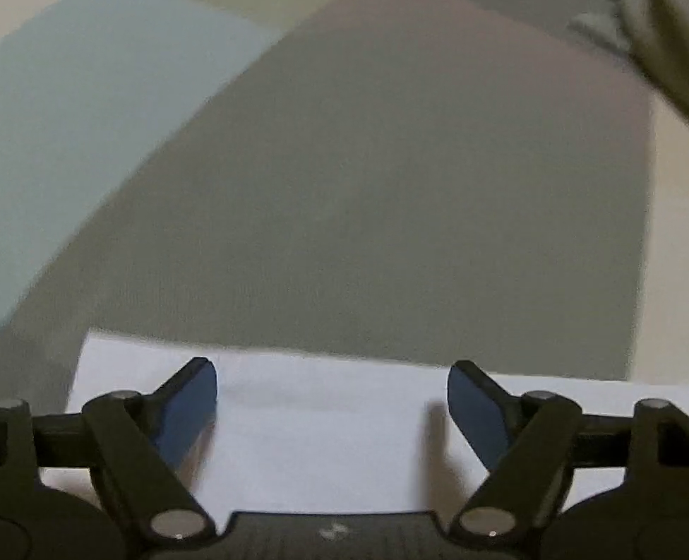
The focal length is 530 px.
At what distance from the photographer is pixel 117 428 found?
0.284ft

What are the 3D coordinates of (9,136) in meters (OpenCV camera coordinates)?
(-0.173, -0.071, 0.225)

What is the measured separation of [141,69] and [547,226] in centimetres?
22.8

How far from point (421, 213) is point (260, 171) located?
73 mm

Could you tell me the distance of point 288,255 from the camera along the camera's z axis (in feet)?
0.675

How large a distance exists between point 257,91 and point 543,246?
0.162m

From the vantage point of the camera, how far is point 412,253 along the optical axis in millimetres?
213

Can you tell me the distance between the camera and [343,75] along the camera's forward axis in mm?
274

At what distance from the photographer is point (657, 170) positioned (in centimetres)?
26.8

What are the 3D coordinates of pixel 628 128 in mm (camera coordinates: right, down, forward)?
(179, -92, 286)

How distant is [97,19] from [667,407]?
1.175 ft

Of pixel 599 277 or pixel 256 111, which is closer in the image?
pixel 599 277

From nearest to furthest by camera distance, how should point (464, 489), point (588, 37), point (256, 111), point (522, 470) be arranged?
point (522, 470) < point (464, 489) < point (256, 111) < point (588, 37)

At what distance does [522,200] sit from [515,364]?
0.086m

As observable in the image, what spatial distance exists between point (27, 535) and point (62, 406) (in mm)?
122

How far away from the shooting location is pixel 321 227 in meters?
0.215

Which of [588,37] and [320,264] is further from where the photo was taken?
[588,37]

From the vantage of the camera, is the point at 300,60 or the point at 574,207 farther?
the point at 300,60

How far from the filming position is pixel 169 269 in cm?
19.6

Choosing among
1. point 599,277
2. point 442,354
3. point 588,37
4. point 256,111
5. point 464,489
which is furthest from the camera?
point 588,37

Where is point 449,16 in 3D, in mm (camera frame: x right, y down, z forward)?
(73, -181, 328)

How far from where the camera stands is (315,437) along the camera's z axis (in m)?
0.166

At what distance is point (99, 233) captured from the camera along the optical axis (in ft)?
0.659
